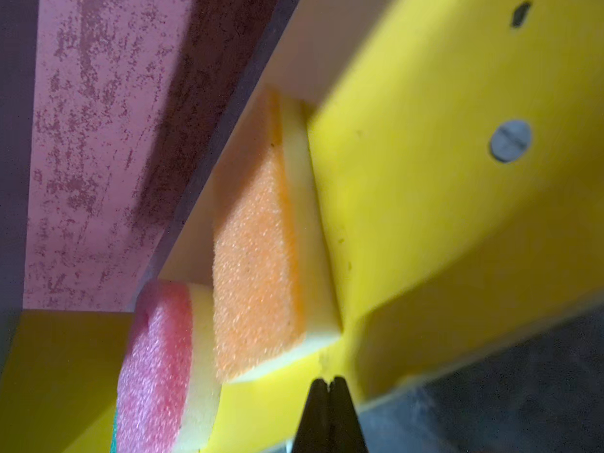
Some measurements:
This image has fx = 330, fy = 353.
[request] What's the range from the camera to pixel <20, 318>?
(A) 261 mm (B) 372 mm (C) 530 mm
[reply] (B) 372 mm
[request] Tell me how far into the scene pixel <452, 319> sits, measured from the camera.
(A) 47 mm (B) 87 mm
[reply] (B) 87 mm
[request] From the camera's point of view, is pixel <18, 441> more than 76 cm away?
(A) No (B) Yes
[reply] (A) No
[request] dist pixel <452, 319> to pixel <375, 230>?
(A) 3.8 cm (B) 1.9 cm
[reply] (A) 3.8 cm
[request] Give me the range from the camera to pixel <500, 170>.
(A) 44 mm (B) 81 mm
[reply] (B) 81 mm
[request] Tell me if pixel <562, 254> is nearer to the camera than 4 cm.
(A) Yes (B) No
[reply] (B) No
